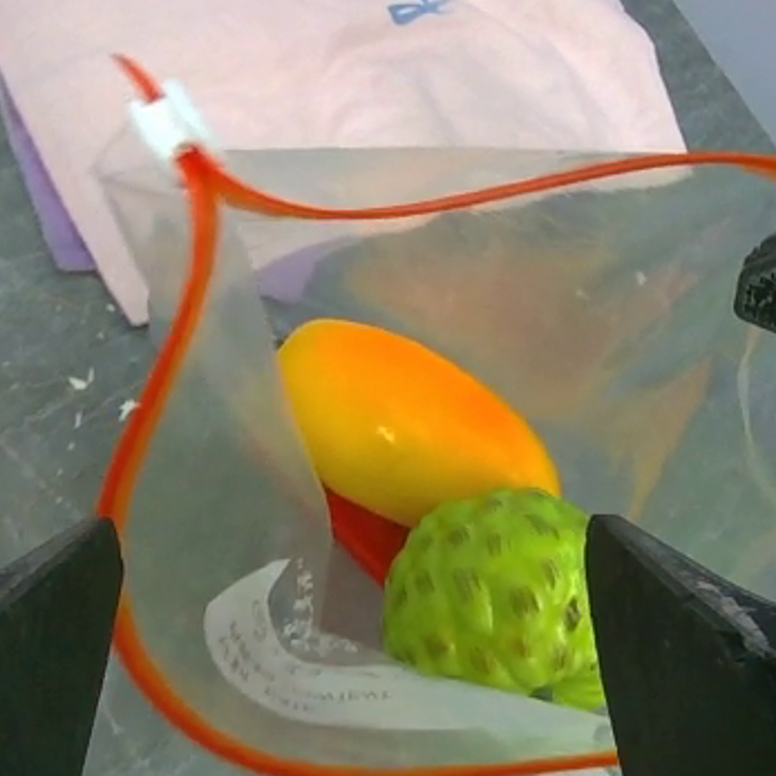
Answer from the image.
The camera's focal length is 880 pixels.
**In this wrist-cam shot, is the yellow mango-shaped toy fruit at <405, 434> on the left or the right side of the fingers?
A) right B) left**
A) right

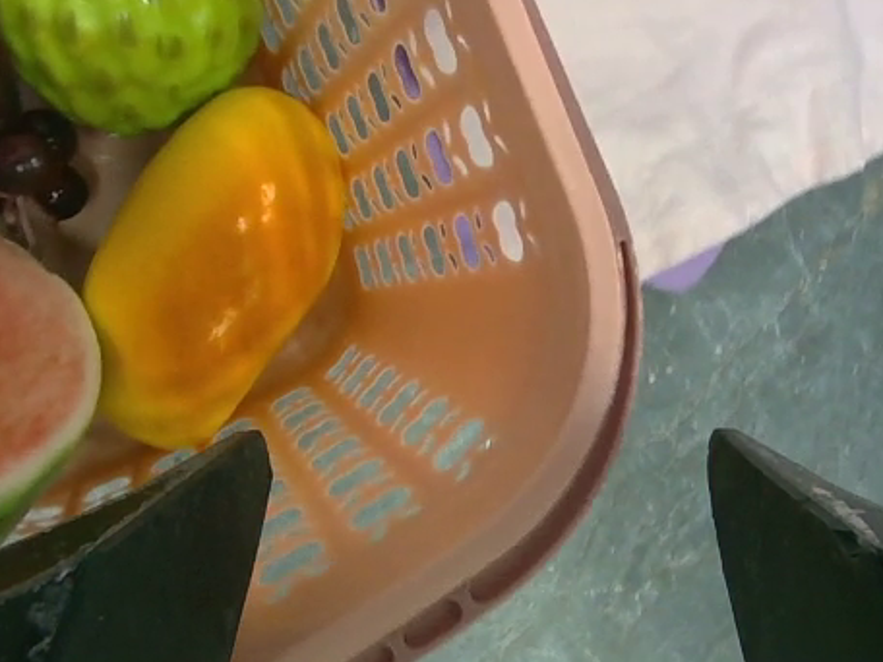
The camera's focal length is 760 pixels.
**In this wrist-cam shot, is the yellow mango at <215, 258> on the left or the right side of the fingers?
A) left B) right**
A) left

